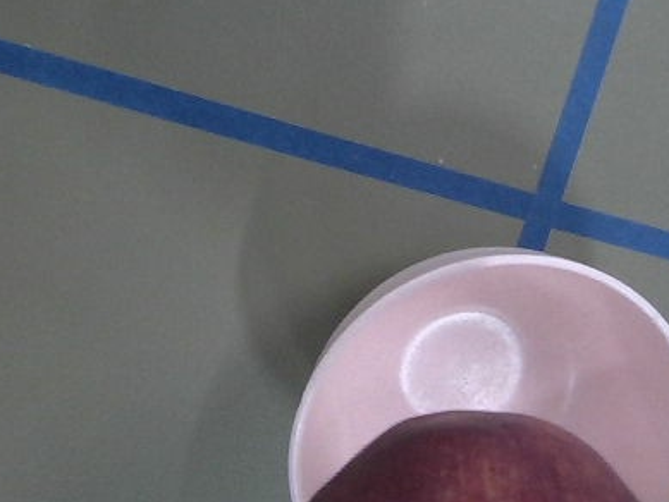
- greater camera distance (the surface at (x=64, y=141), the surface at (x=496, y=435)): The surface at (x=64, y=141).
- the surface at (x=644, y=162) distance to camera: 24.7 centimeters.
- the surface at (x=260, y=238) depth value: 25.0 centimeters.
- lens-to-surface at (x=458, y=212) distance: 24.9 centimeters.
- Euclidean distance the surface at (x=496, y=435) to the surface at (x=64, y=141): 15.4 centimeters.
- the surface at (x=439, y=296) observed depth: 24.5 centimeters.
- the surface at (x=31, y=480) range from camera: 27.0 centimeters.
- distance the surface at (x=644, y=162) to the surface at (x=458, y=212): 6.2 centimeters.
